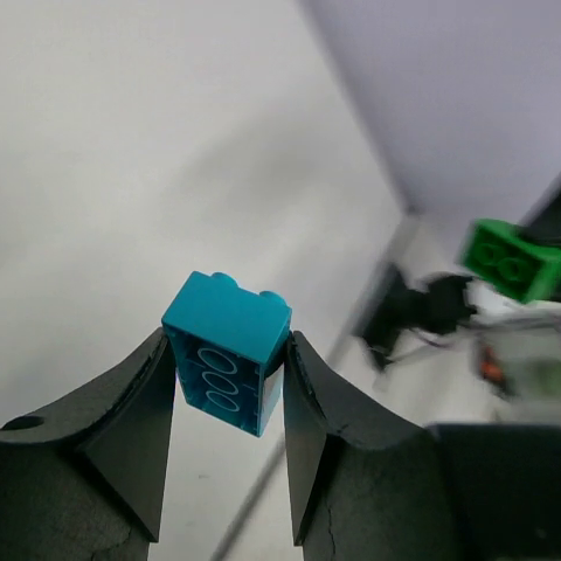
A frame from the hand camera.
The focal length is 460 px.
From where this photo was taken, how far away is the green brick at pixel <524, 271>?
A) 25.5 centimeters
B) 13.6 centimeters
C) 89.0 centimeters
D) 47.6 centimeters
A) 25.5 centimeters
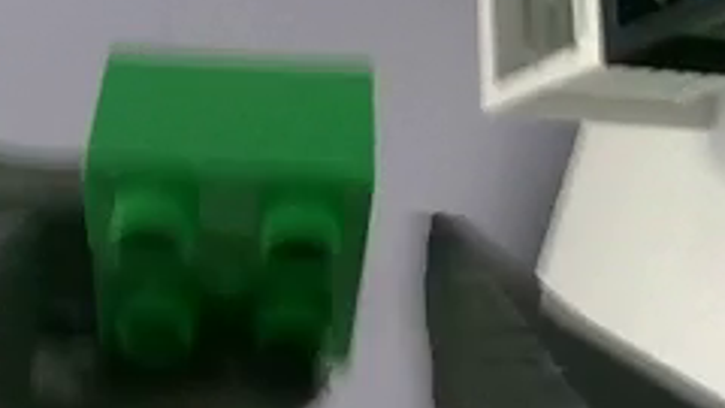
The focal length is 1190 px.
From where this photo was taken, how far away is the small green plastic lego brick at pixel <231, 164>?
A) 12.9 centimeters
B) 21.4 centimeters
A) 12.9 centimeters
